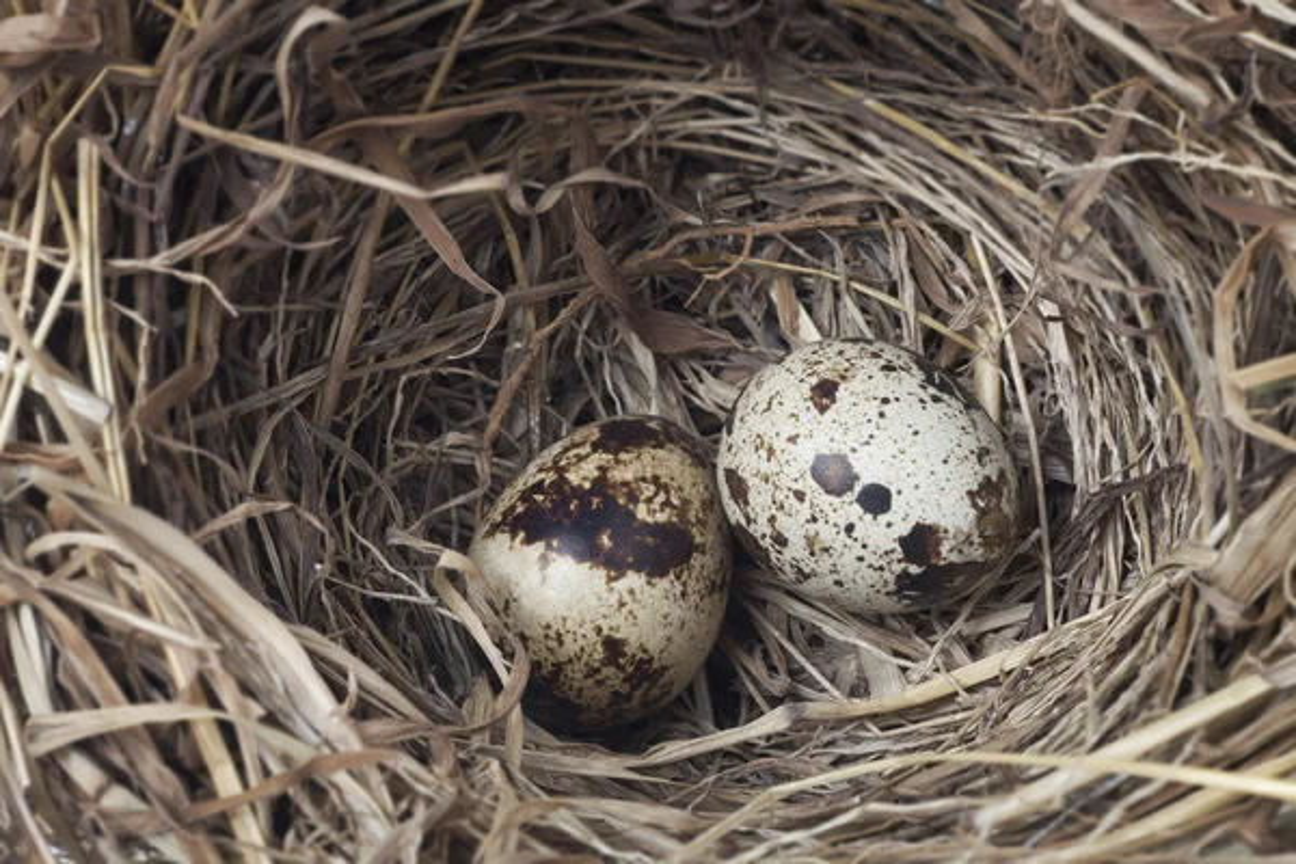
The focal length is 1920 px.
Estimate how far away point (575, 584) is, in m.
0.187
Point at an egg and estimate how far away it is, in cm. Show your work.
Position in the image: (610, 571)
Edges: (588, 729), (629, 417)
Size in pixels = √((629 - 588)² + (729 - 417)²) = 315 px
True size ≈ 3.1 cm
Depth = focal length × true size / size in pixels = 1920 × 3.1 / 315 = 18.9 cm
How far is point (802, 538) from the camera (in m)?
0.187
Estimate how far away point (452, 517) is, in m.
0.208
